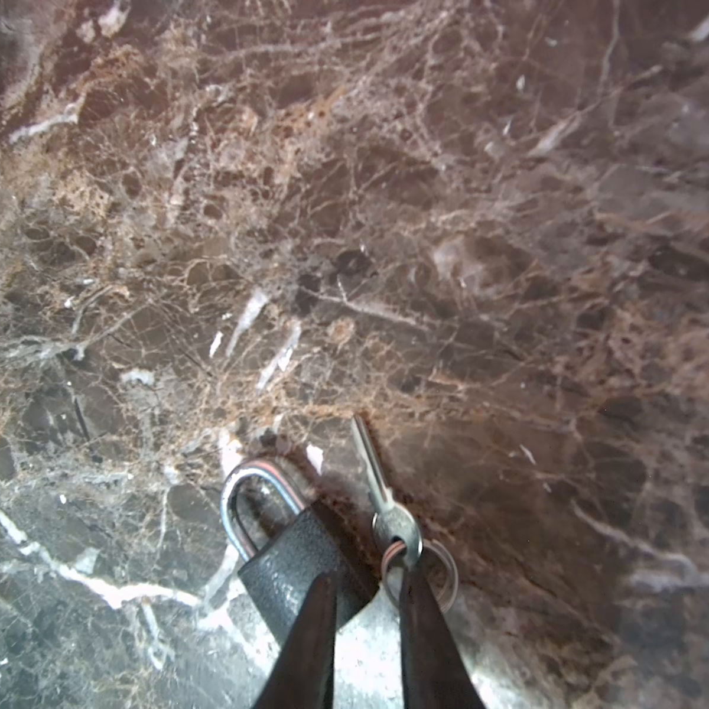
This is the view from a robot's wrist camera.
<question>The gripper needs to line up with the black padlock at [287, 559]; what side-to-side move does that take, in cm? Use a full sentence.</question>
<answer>Compared with the fingertips, the black padlock at [287, 559] sits off to the side by 2.0 cm to the left.</answer>
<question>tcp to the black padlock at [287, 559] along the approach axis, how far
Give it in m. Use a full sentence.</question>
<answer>The approach-axis offset between the TCP and the black padlock at [287, 559] is 0.013 m.</answer>
